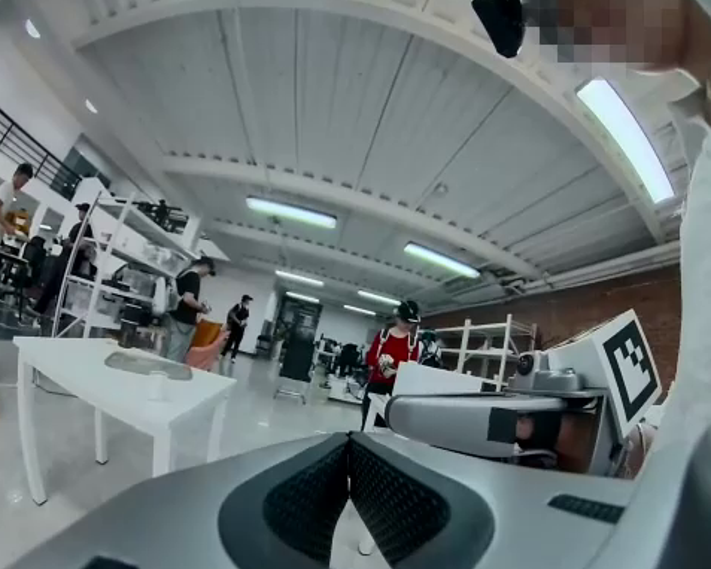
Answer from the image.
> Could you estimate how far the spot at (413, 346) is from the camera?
189.7 centimetres
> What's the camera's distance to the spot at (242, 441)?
161.2 centimetres
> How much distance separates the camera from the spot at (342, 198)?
266.6 centimetres
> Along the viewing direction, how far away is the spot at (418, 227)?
282.5 centimetres
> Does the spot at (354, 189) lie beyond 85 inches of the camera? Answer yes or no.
yes
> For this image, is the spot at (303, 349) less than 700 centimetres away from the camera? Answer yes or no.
yes
